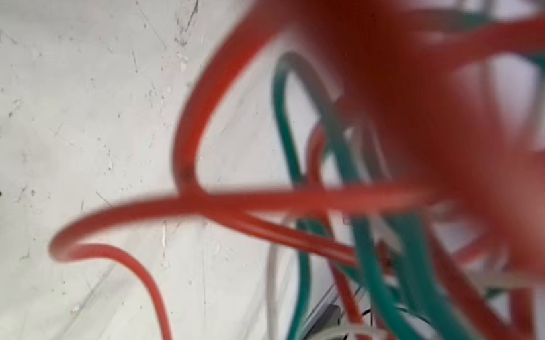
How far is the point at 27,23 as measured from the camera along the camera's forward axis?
0.138 meters

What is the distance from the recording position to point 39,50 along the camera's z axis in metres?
0.143

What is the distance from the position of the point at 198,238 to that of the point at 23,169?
0.123m

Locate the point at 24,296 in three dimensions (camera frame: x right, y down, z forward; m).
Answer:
(-0.083, 0.040, 0.135)

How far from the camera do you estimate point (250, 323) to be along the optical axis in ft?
1.033

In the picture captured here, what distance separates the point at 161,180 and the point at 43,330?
0.294 feet

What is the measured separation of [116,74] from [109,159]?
34 millimetres

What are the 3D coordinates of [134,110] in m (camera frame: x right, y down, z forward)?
(-0.061, -0.025, 0.193)

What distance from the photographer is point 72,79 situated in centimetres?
15.7

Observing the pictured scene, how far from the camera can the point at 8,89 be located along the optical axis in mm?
130

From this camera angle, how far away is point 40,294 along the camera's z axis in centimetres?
14.2

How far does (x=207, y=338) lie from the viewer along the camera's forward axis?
0.258 metres

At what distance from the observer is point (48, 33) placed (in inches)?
5.78

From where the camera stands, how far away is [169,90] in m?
0.219

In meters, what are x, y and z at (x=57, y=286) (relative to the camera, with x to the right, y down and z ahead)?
(-0.078, 0.040, 0.150)

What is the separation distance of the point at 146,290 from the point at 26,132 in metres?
0.095
